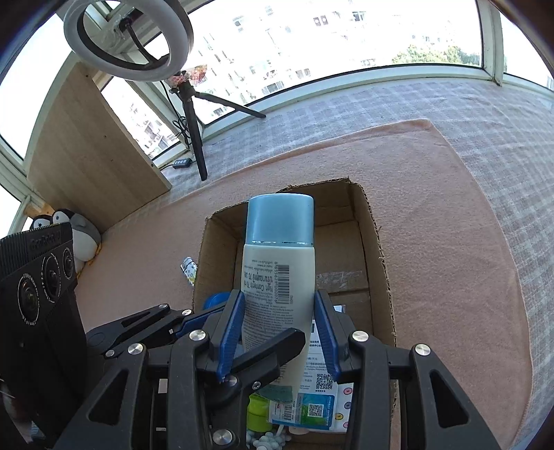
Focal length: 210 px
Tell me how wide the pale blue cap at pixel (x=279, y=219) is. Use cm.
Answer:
4.0cm
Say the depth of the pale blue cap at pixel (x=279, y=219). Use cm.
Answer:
11.9cm
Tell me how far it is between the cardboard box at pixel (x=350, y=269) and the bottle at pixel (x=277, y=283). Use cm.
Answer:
11.9cm
